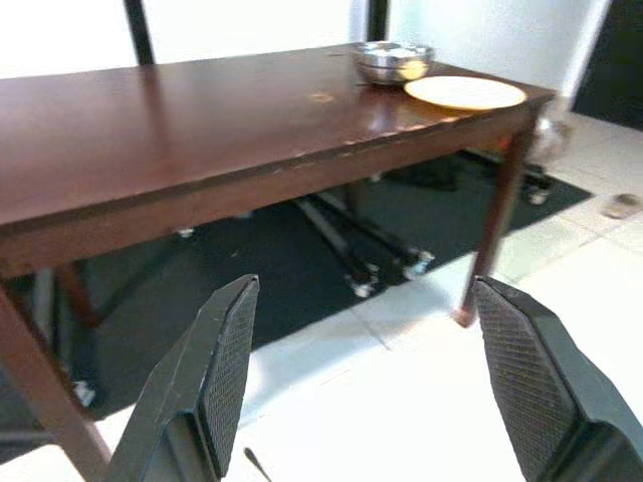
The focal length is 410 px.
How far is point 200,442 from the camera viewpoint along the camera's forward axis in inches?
2.73

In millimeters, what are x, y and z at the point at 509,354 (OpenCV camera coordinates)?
(41, 26, 89)

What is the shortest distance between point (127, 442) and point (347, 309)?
3.829 feet

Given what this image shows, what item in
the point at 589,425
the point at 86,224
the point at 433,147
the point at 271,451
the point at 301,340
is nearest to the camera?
the point at 589,425

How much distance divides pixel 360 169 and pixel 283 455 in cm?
63.1

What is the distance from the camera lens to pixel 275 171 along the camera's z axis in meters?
0.513

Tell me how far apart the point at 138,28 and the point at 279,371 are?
3.408 feet

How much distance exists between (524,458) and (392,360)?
102.5 centimetres

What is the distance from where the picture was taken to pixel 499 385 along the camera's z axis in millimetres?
94

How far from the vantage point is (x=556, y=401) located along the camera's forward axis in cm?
7.1

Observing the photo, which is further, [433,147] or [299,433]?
[299,433]

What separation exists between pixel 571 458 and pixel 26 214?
0.479 meters

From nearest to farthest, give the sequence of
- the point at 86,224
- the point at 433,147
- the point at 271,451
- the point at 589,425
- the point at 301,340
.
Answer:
the point at 589,425
the point at 86,224
the point at 433,147
the point at 271,451
the point at 301,340

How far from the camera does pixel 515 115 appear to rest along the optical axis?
0.748 metres

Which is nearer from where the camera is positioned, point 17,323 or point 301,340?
point 17,323

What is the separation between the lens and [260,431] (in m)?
0.898

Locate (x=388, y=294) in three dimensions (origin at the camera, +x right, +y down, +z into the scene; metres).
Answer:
(0.208, 0.189, 1.263)

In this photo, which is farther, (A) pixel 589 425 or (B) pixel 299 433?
(B) pixel 299 433

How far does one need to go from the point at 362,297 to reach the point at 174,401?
1.202 meters

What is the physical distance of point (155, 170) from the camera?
48.5 cm

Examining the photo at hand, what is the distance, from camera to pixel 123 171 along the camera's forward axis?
1.588ft

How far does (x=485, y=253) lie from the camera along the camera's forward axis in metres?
0.976

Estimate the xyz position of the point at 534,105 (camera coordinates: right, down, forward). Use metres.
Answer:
(0.403, -0.239, 0.768)
